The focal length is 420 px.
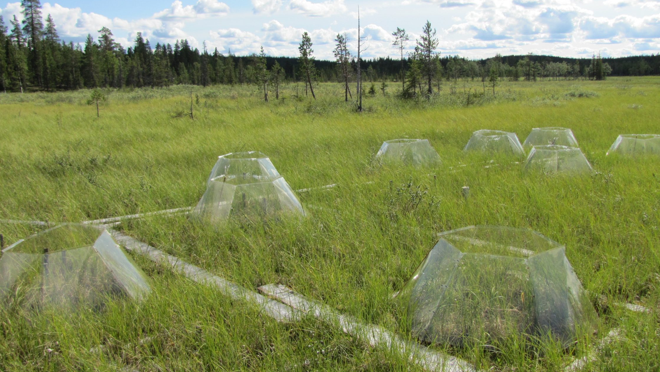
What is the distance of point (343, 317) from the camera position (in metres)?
2.70

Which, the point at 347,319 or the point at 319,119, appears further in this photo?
the point at 319,119

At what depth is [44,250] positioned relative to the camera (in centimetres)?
283

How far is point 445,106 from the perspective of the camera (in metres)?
19.3

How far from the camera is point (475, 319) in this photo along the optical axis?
8.02 feet

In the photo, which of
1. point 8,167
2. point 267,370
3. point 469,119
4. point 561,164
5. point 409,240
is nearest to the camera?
point 267,370

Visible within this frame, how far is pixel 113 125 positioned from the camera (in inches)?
543

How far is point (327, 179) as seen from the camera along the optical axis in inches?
260

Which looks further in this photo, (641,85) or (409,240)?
(641,85)

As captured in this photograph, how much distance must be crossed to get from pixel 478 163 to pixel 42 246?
244 inches

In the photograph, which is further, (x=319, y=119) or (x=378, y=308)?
(x=319, y=119)

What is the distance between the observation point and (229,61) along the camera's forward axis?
74.0 meters

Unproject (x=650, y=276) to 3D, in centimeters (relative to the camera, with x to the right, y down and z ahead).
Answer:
(244, 69, 310)

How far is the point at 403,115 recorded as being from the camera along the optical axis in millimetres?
15233

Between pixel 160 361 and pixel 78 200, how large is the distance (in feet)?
14.3

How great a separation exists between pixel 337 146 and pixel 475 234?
6.50 m

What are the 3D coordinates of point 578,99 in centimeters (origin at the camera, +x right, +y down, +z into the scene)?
(1490, -519, 2463)

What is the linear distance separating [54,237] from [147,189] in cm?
304

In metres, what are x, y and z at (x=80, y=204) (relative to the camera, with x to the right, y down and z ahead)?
(-3.35, 0.25, 5.67)

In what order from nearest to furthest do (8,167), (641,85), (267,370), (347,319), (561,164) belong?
(267,370), (347,319), (561,164), (8,167), (641,85)

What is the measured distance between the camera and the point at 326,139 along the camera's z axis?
10.0 metres

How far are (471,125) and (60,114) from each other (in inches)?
601

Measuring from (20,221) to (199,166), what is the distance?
3290 millimetres
